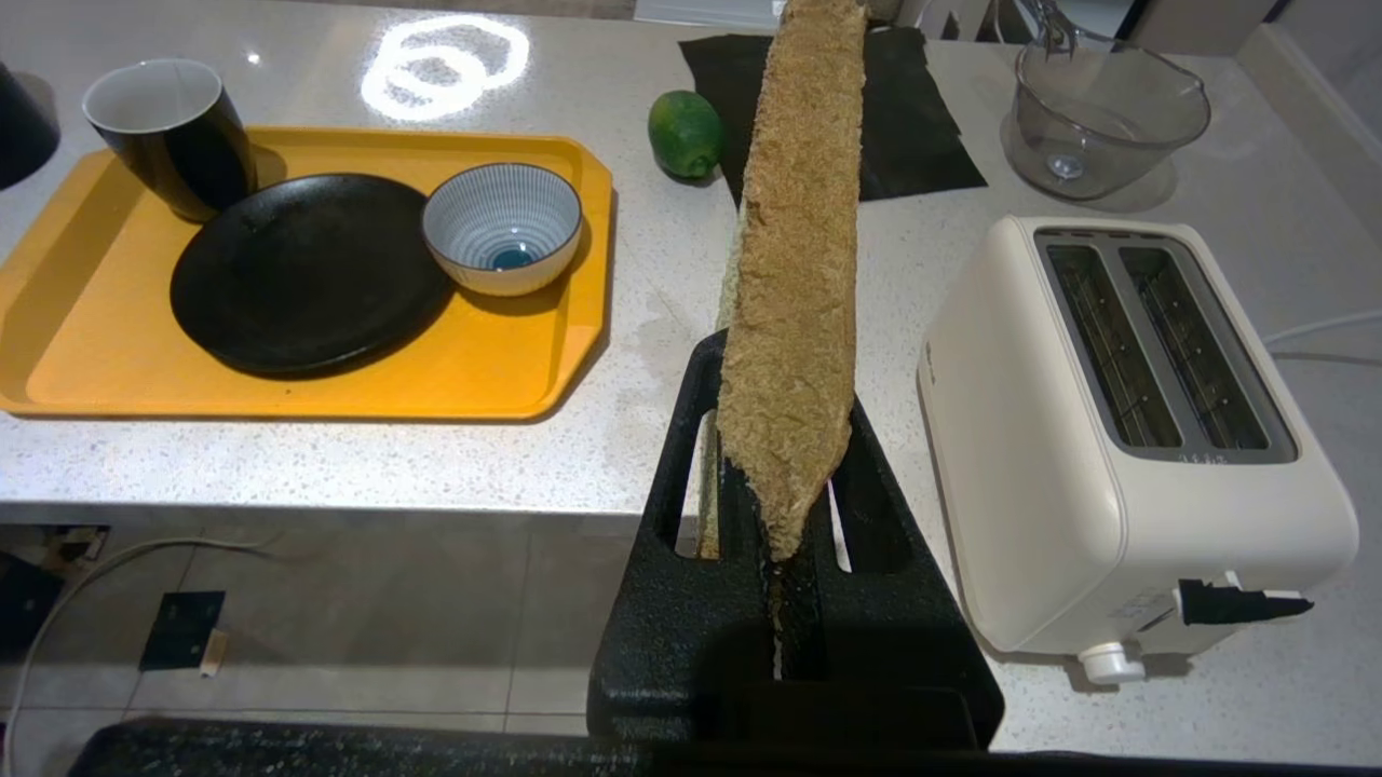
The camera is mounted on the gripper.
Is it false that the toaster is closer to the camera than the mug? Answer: no
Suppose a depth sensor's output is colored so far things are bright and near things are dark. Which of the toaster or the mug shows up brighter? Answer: the mug
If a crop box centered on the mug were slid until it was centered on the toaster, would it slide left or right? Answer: right
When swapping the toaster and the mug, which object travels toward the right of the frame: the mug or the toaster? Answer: the mug
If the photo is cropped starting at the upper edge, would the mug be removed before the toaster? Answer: yes
